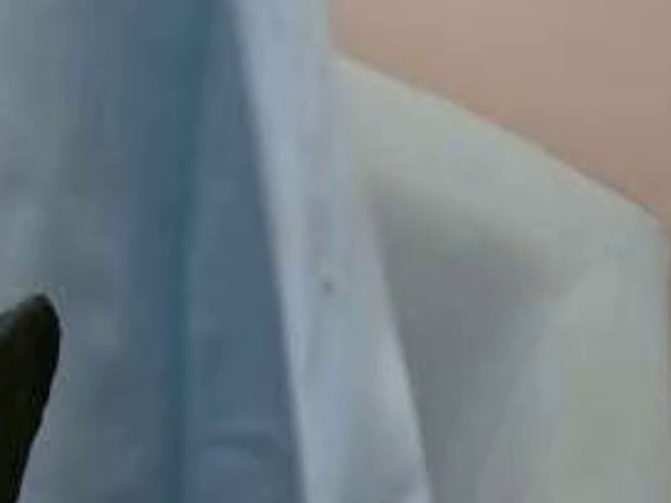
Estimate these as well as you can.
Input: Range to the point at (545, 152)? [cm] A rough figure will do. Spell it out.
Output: Sixty-seven centimetres.
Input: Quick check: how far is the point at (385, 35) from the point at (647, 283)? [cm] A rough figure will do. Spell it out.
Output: Twenty-six centimetres.
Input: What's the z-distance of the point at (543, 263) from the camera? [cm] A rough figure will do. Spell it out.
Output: Fifty-eight centimetres.
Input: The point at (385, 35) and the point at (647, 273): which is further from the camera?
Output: The point at (385, 35).
